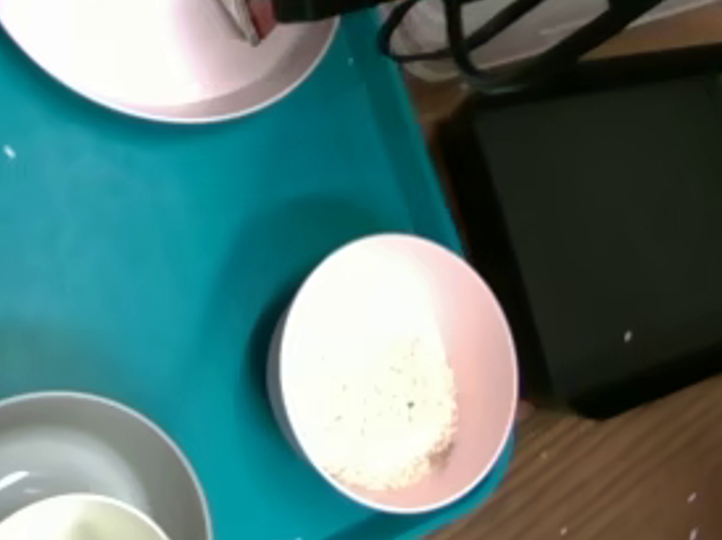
With the gripper opened to 3 in, will the smaller dish at pixel (391, 285) fit between the fingers?
No.
Let me check the distance from the smaller dish at pixel (391, 285) to the white plate at pixel (133, 40).
6.7 in.
What depth would a depth sensor at the camera report for the smaller dish at pixel (391, 285)?
16.5 in.
